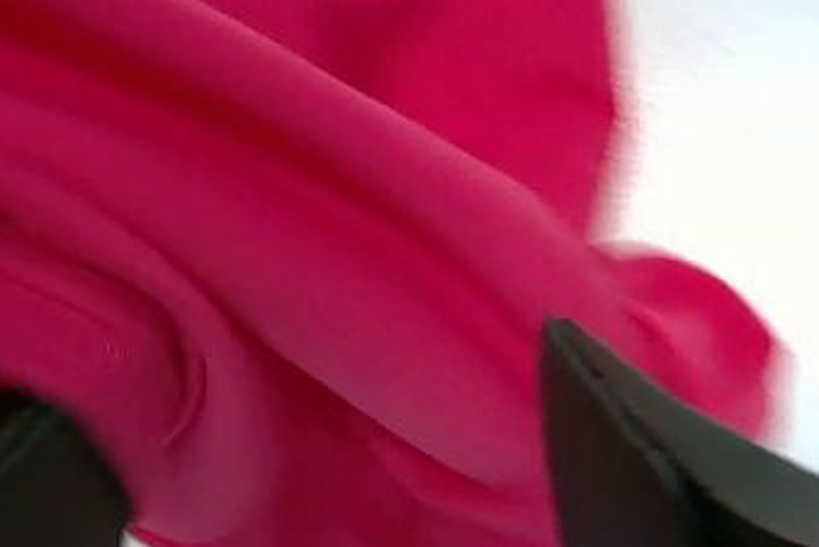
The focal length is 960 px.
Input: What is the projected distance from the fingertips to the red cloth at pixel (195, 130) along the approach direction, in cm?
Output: Something like 2 cm.
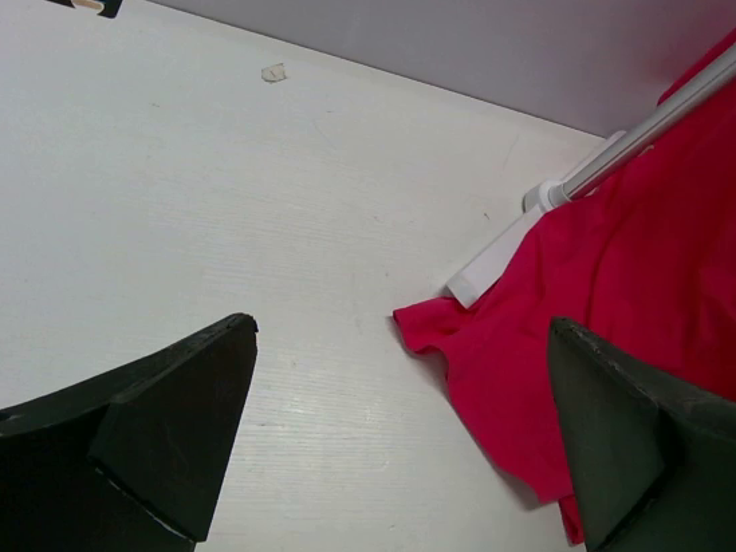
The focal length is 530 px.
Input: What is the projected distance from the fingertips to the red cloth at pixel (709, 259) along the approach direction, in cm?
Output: Something like 23 cm.
